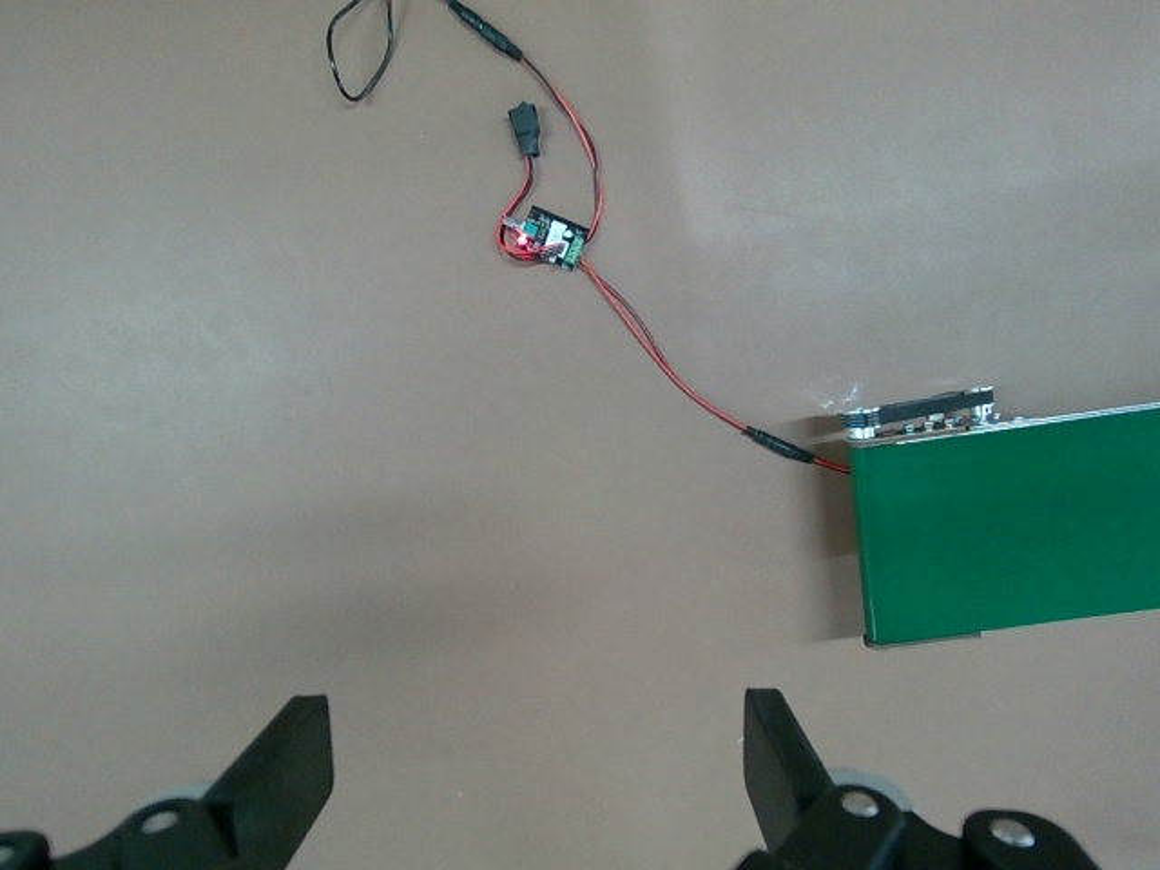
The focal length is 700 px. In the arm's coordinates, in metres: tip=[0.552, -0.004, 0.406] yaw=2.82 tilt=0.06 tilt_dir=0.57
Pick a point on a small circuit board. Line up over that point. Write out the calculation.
Small circuit board: at (550, 231)
Spot straight below the gripper: (591, 452)
Error right in the picture ≈ -0.027 m
Error up in the picture ≈ 0.174 m
Picture right, in the arm's axes = (cos(yaw), sin(yaw)) = (cos(2.82), sin(2.82)) = (-0.949, 0.316)
Picture up, in the arm's axes = (-sin(yaw), cos(yaw)) = (-0.316, -0.949)
Move = error right × picture right + error up × picture up = -0.027 × (-0.949, 0.316) + 0.174 × (-0.316, -0.949) = (-0.029, -0.174) m
Target = tip + move = (0.552, -0.004) + (-0.029, -0.174) = (0.523, -0.178) m
Length of the move = √((-0.029)² + (-0.174)²) = 0.176 m
Lined up before moving (within 0.02 m)? 0.176 ≥ 0.02, so no
